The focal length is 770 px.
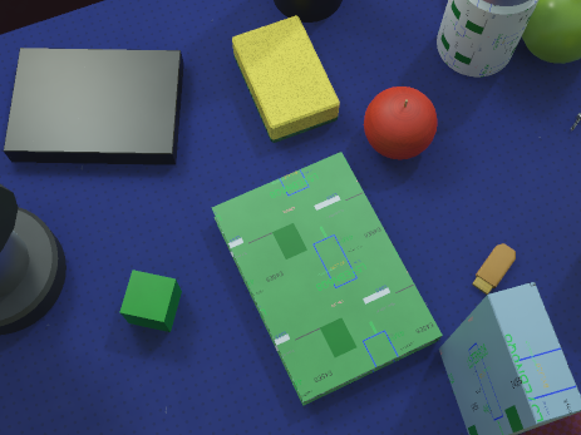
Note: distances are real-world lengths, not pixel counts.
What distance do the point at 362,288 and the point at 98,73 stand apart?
0.34m

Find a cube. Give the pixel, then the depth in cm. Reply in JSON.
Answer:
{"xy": [151, 301], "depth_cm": 65.9}

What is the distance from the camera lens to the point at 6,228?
22.56 inches

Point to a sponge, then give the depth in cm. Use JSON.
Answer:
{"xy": [285, 79], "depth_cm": 74.7}

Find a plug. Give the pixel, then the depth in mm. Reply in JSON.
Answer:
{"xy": [495, 268], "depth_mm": 703}

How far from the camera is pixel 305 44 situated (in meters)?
0.76

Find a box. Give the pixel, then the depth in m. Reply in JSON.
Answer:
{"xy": [95, 107], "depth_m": 0.744}

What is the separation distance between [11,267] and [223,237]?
0.624 feet

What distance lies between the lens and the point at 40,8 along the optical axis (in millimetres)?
1142

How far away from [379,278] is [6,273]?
31.9cm

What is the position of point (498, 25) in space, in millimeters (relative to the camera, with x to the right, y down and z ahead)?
(188, -173, 699)

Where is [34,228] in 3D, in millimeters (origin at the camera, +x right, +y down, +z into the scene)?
(-230, 10, 688)

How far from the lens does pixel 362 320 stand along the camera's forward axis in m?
0.67

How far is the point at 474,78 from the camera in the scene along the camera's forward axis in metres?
0.79

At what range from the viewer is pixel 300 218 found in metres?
0.70

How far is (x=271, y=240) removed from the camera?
2.277 ft

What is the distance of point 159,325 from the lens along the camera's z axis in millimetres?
669
